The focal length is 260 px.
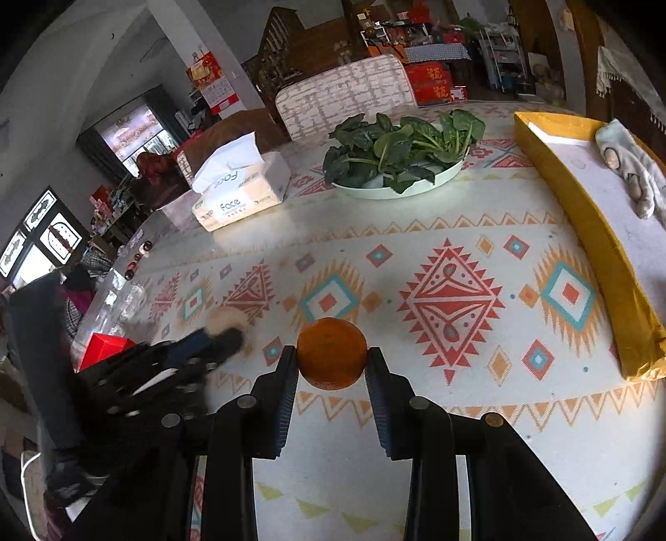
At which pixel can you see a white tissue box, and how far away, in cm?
[241,195], 31.2 cm

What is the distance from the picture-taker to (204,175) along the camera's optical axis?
32.4cm

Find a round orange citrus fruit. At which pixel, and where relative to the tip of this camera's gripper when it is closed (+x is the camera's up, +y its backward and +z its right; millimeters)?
(331, 353), offset (8, 23, 0)

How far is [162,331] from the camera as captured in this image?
276mm

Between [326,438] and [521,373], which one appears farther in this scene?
[326,438]

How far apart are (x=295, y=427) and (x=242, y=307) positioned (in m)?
0.128

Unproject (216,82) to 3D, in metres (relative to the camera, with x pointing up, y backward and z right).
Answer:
(1.968, -1.683, -1.079)

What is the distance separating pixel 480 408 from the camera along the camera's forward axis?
10.9cm

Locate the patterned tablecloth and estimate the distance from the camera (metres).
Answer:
(450, 291), 0.159 metres

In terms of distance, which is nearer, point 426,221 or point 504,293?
point 504,293

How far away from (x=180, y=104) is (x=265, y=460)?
753.6 centimetres

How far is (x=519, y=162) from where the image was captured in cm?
20.2

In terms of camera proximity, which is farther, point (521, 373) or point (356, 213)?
point (356, 213)

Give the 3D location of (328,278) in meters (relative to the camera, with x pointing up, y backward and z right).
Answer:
(0.007, -0.211, 0.000)

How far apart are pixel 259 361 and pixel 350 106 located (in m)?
0.733

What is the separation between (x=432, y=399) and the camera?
124mm

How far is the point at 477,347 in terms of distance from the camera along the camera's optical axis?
0.425 ft

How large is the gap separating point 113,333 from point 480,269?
22.42 inches

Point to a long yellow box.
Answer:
(590,232)

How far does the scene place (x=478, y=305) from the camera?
0.144 meters

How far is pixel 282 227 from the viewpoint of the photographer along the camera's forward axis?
11.49 inches
